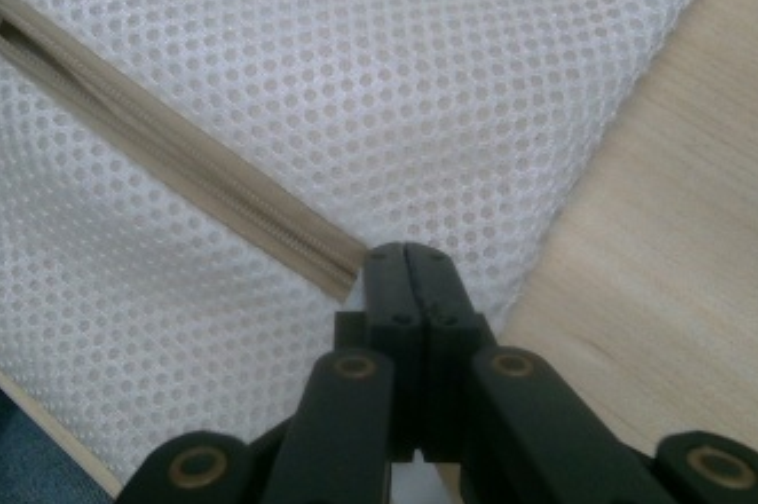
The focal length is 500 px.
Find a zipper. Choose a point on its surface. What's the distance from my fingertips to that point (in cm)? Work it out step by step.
Where the fingertips would meet: pixel (395, 290), depth ≈ 11.2 cm
Zipper: pixel (182, 150), depth ≈ 9.9 cm
Ahead = object depth - fingertip depth = 9.9 - 11.2 = -1.3 cm
Right of the fingertips ≈ -4.4 cm
Down from the fingertips ≈ -2.9 cm
Distance = √(ahead² + right² + down²) = √((-1.3)² + (-4.4)² + (-2.9)²) = 5.4 cm
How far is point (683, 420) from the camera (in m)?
0.10
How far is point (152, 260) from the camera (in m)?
0.10
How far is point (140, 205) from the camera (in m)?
0.10
